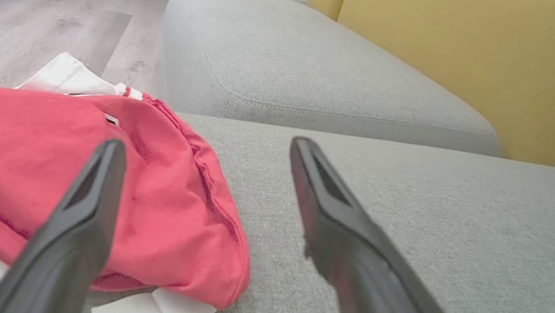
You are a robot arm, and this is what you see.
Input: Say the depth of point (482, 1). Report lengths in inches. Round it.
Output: The camera is 38 inches from point (482, 1).
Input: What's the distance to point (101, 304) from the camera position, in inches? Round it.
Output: Approximately 8 inches.
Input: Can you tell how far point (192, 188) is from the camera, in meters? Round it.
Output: Approximately 0.26 meters.
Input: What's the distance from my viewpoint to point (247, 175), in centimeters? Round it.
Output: It's roughly 34 centimeters from the lens.
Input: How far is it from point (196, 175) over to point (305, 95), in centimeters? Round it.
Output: Estimated: 43 centimeters.
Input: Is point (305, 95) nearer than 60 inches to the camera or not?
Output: yep
